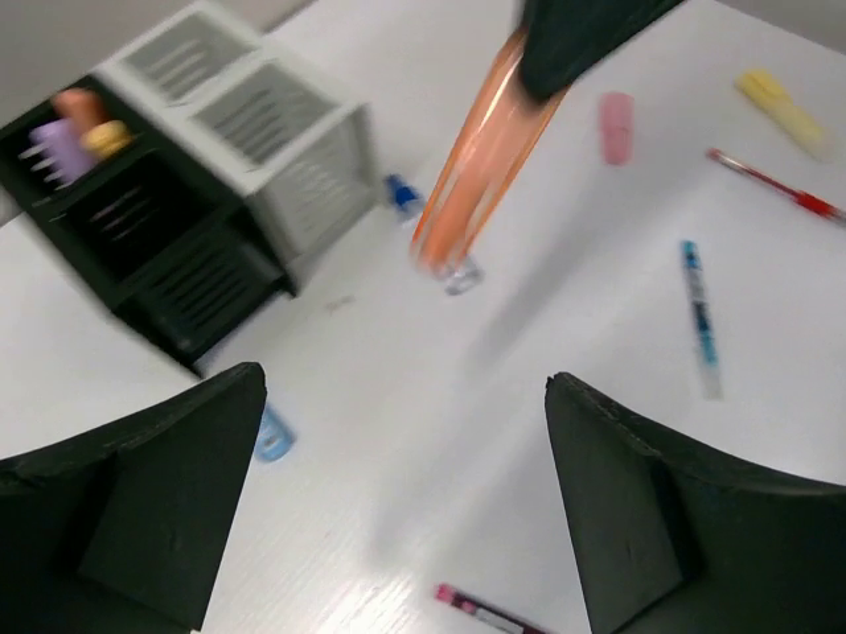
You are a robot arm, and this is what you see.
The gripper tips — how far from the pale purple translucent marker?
15 in
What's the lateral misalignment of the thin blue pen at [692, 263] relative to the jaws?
9 in to the right
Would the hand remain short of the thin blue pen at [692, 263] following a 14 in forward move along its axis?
No
